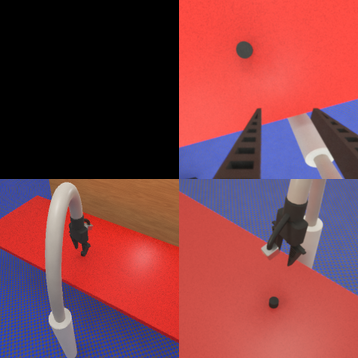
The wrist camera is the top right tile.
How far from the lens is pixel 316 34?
16.8cm

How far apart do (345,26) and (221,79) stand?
25.0 centimetres

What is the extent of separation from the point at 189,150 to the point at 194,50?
5.769 feet

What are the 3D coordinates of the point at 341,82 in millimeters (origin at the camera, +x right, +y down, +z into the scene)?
(158, -17, 212)

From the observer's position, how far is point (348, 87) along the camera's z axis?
220 millimetres

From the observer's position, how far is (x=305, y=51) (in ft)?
0.583

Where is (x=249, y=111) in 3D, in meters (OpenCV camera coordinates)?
(-0.049, 0.053, 0.221)

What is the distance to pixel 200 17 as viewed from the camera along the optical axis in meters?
0.139

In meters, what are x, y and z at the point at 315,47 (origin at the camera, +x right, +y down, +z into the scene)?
(0.087, -0.080, 0.177)

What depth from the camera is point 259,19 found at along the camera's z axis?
14.9 centimetres

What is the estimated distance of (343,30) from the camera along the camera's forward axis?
0.170 metres

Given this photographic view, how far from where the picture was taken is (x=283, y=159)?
151.0 centimetres

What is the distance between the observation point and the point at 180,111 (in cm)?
20.3

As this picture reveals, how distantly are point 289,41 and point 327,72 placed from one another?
0.340 ft

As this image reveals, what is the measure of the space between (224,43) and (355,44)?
24.5 centimetres

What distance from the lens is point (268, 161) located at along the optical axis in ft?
4.930
